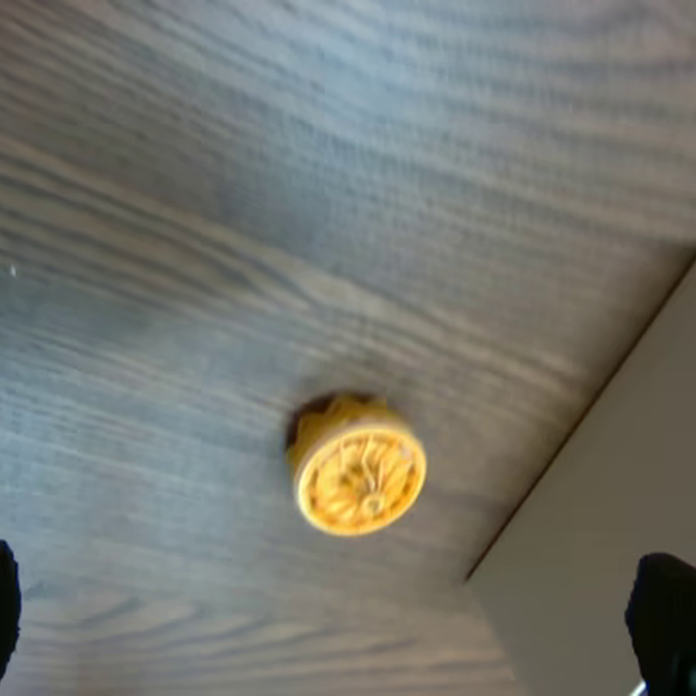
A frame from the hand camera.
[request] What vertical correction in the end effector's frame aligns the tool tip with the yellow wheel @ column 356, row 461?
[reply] Down by 6.6 centimeters
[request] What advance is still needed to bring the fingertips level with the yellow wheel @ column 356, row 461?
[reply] 11.9 centimeters
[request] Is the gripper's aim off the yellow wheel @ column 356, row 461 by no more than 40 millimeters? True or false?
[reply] False
